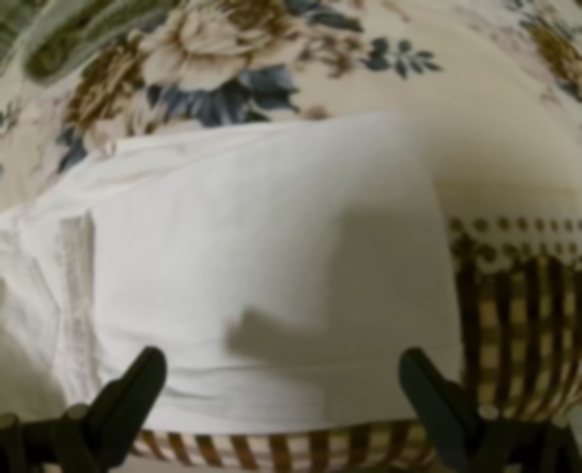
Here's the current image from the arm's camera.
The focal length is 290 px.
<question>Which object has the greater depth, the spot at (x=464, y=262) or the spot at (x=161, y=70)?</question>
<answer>spot at (x=161, y=70)</answer>
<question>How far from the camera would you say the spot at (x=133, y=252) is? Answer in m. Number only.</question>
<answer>0.219</answer>
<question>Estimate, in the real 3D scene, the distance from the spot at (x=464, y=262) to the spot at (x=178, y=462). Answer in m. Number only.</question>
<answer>0.344</answer>
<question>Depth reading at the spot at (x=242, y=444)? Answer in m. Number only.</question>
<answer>0.205</answer>
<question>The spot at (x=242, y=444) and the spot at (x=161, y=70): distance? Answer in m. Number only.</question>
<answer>0.414</answer>
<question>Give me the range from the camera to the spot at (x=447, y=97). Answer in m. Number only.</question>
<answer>0.225</answer>
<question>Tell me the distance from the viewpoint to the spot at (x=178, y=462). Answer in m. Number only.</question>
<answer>0.225</answer>
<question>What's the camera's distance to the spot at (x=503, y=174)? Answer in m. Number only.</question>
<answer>0.204</answer>
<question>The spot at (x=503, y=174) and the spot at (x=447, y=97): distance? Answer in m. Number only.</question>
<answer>0.088</answer>
